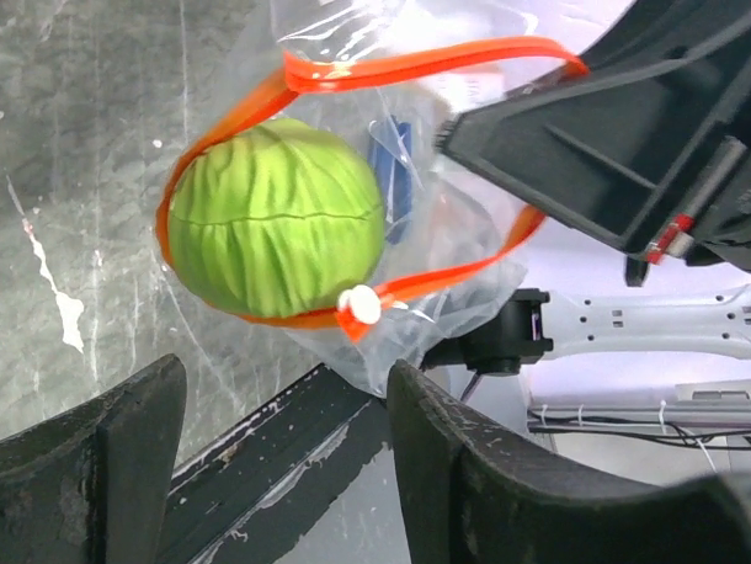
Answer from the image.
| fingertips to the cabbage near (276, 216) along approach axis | 7 cm |
